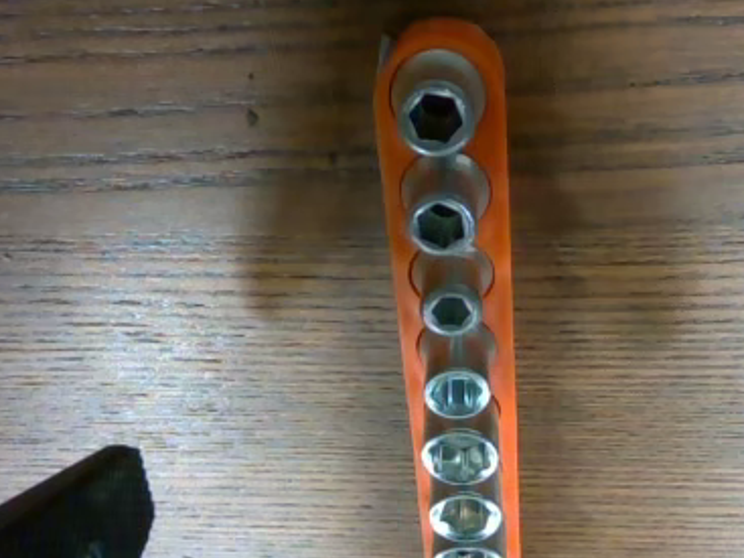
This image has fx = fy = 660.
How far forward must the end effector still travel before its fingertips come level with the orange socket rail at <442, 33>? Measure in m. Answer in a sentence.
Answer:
Projected onto the approach axis, the distance from the fingertips to the orange socket rail at <442, 33> comes to 0.011 meters.
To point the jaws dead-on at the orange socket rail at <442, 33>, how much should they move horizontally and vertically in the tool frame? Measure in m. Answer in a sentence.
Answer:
To line the gripper up with the orange socket rail at <442, 33> in its own frame, it should move 0.002 meters to the left and 0.060 meters up.
